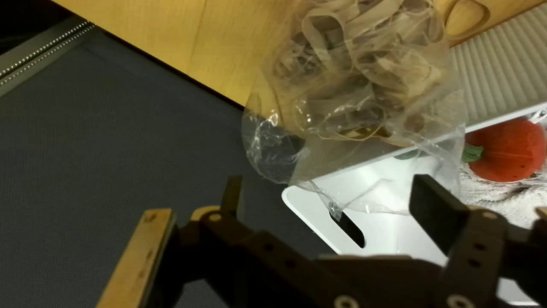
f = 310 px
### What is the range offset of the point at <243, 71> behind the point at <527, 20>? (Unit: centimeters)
approximately 17.2 cm

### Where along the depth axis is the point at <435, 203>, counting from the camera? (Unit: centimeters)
approximately 13.5 cm

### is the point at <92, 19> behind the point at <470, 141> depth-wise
yes

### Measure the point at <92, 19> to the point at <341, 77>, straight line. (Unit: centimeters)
approximately 44.6 cm

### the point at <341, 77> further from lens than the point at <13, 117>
no

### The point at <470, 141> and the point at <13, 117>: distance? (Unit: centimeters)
approximately 60.1 cm

